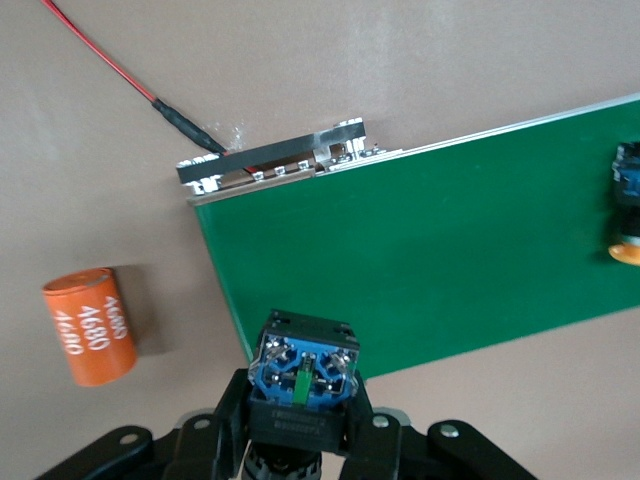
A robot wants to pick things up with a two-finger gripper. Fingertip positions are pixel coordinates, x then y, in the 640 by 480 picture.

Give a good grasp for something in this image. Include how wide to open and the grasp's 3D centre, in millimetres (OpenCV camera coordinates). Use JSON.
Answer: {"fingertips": [[65, 370], [167, 352]], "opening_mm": 84, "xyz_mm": [-172, 97, 320]}

